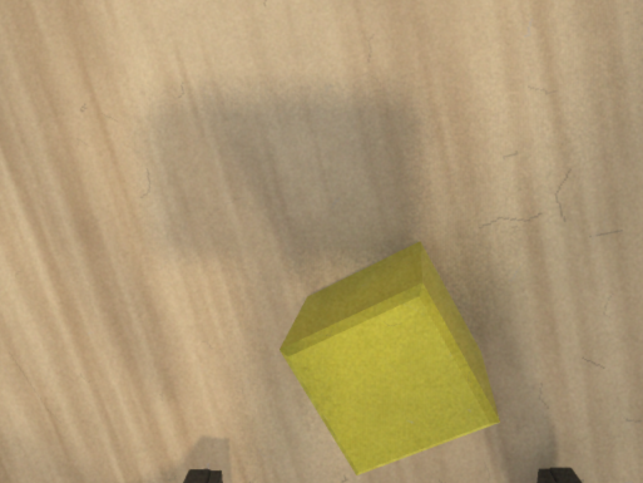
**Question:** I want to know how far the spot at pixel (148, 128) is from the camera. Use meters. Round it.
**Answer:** 0.12

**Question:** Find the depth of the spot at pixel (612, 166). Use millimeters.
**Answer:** 101

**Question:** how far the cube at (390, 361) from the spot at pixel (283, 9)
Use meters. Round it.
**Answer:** 0.07

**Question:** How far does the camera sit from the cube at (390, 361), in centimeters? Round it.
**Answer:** 9

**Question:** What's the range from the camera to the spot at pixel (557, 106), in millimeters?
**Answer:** 100

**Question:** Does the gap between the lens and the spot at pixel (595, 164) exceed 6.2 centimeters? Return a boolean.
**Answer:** true

